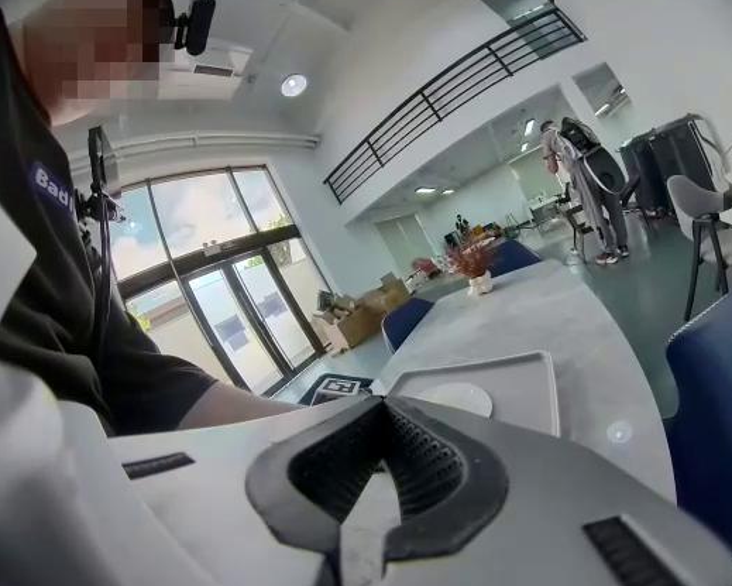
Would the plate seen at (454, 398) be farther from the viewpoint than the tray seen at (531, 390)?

yes

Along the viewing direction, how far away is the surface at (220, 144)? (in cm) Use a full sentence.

In this image, the depth of the surface at (220, 144) is roughly 330 centimeters.

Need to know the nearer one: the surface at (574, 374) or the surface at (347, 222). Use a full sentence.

Between the surface at (574, 374) and the surface at (347, 222), the lens is nearest to the surface at (574, 374).

